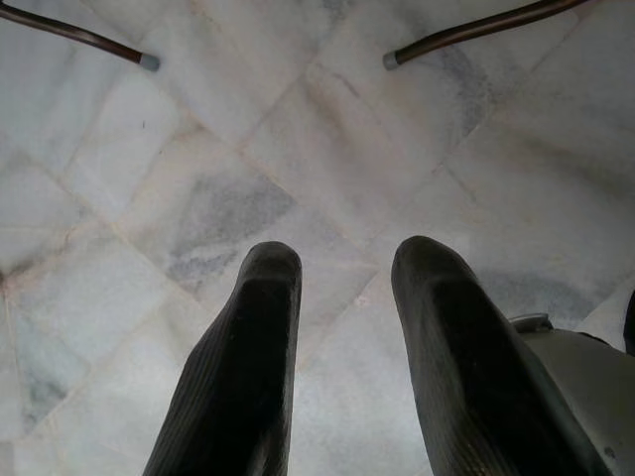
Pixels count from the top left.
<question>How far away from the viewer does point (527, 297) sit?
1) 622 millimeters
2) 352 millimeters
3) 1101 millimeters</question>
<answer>1</answer>
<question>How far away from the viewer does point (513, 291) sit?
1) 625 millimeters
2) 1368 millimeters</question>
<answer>1</answer>
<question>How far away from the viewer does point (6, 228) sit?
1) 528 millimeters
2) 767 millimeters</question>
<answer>2</answer>
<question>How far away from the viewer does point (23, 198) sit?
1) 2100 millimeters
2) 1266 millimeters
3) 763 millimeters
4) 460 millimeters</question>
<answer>3</answer>
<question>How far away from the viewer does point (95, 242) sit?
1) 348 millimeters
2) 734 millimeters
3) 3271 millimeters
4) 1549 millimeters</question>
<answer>2</answer>
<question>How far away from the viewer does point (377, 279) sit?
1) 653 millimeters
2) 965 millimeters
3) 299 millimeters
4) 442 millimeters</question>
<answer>1</answer>
